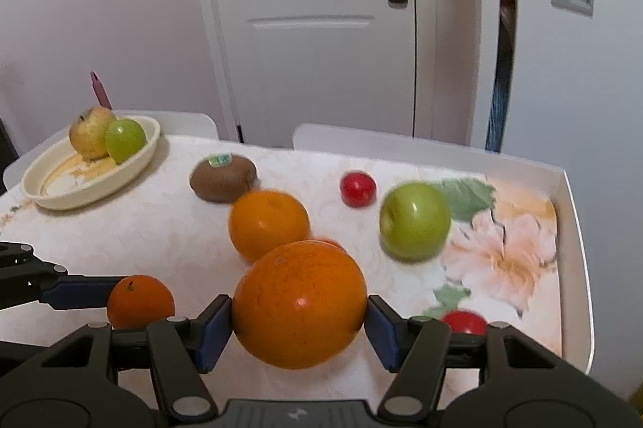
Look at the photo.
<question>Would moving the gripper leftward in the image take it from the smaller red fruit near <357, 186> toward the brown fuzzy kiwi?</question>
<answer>Yes</answer>
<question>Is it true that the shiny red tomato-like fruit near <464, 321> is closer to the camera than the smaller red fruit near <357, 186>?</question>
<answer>Yes</answer>
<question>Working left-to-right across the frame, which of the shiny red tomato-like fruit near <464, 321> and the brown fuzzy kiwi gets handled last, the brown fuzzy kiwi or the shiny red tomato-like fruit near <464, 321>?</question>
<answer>The shiny red tomato-like fruit</answer>
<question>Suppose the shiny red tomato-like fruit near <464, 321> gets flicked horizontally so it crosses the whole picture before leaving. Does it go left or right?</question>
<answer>Left</answer>
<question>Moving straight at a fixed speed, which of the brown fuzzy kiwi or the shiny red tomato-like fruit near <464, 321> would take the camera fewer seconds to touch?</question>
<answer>The shiny red tomato-like fruit</answer>
